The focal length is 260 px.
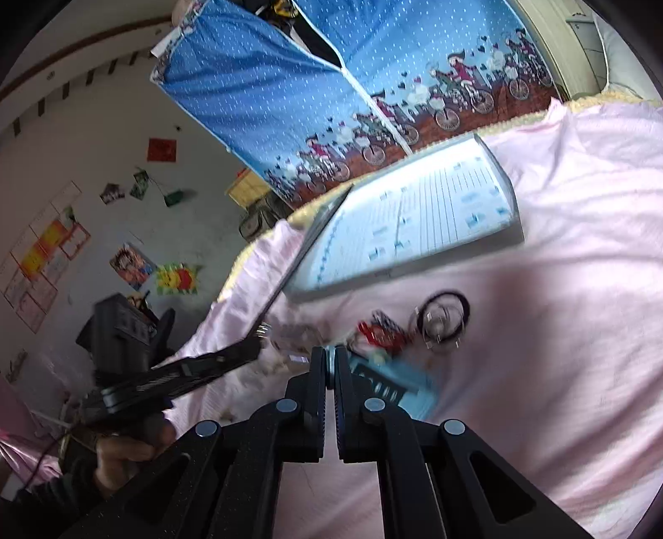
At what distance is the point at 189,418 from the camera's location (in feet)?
0.92

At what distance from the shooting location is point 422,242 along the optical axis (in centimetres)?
31.0

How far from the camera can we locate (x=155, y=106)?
6.523 ft

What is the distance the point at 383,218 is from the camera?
0.40m

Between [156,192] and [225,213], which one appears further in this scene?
[225,213]

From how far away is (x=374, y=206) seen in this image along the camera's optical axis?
17.62 inches

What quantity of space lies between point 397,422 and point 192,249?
2403 mm

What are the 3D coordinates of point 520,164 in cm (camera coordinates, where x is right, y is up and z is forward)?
(24.5, 14.2, 25.0)

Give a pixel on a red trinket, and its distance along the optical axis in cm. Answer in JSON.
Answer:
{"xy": [380, 332], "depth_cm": 26.0}

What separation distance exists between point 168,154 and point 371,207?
259.7cm

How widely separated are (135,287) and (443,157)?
7.197 ft

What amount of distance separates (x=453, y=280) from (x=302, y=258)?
284 millimetres

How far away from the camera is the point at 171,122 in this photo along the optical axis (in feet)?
6.96

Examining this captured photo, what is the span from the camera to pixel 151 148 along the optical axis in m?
1.93

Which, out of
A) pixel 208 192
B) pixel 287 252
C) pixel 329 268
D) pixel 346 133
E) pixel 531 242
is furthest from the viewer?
pixel 208 192

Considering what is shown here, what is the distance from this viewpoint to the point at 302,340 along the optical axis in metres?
0.30

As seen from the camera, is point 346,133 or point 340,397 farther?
point 346,133

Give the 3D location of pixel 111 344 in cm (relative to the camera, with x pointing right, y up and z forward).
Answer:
(-17.4, -5.5, 14.2)
